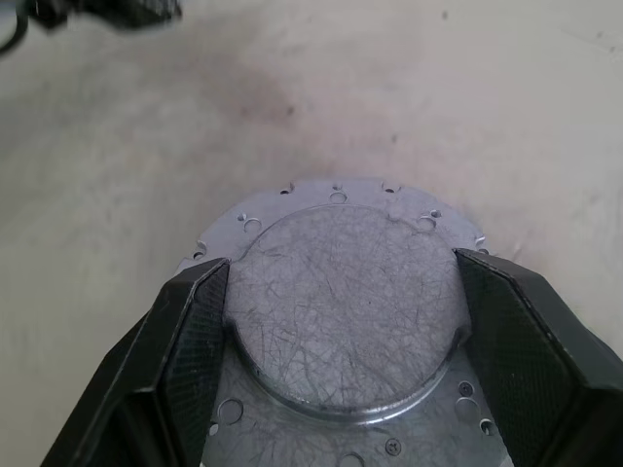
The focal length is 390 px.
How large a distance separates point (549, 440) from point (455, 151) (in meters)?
0.139

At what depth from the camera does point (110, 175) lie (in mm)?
201

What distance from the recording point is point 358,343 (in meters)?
0.086

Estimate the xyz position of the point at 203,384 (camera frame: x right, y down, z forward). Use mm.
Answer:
(-20, 29, 75)

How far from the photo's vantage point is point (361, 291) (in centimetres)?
9.4

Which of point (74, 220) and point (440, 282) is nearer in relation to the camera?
point (440, 282)

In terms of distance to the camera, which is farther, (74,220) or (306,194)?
(74,220)

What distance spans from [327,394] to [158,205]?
0.138m

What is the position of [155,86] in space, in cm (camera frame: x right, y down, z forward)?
(-9.5, -9.3, 23.9)

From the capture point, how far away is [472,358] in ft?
0.282

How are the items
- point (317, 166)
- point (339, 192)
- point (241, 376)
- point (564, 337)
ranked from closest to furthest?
point (564, 337), point (241, 376), point (339, 192), point (317, 166)

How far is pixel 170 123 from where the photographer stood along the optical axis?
218 millimetres

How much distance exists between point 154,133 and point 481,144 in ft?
0.563

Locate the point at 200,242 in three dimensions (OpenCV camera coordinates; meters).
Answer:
(-0.031, 0.003, 0.112)

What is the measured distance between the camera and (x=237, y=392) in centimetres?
8.3

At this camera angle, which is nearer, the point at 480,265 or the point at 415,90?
the point at 480,265

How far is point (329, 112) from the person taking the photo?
20.5cm

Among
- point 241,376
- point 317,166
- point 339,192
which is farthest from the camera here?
point 317,166

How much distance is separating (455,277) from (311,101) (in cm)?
14.7

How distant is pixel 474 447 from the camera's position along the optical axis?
0.077 m

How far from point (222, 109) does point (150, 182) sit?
2.36 inches

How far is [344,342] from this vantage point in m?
0.086

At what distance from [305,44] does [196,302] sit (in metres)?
0.217
